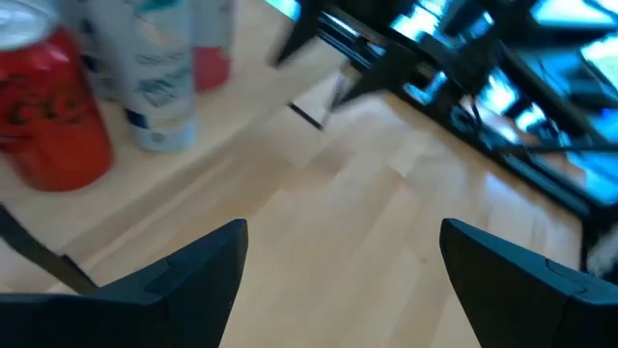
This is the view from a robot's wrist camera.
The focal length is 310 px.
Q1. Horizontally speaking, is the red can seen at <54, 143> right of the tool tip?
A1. No

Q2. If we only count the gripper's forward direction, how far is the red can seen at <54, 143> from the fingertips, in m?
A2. 0.093

